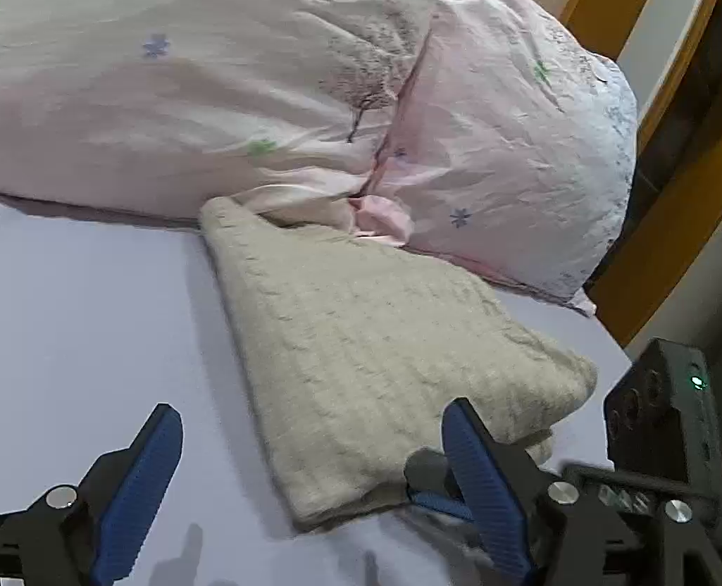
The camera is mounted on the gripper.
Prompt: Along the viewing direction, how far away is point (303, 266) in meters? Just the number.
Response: 0.288

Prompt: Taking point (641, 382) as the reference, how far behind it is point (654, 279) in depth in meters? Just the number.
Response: 1.418

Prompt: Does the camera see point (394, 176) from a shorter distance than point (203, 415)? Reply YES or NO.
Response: NO

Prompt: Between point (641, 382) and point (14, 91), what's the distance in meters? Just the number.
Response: 0.412

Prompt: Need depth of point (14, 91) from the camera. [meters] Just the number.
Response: 0.195

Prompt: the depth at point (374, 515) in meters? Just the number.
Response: 0.214

